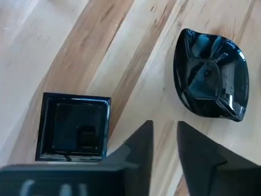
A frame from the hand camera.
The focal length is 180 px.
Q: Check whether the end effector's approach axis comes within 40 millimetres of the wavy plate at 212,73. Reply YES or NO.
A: NO
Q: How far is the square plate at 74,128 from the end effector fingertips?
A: 108 millimetres
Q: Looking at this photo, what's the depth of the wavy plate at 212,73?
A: 189 millimetres
